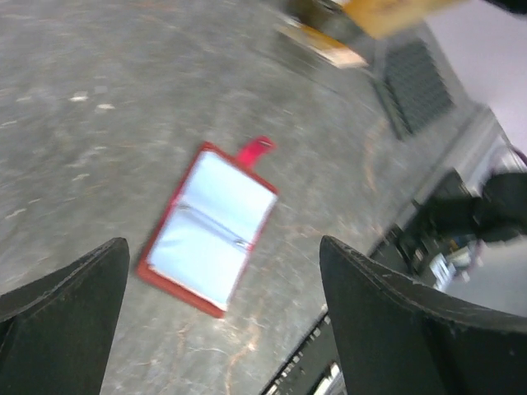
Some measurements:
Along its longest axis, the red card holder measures 0.184 m.
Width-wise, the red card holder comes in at 0.104 m.
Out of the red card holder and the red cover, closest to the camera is the red card holder.
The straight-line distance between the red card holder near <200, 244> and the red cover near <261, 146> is 0.141 m.
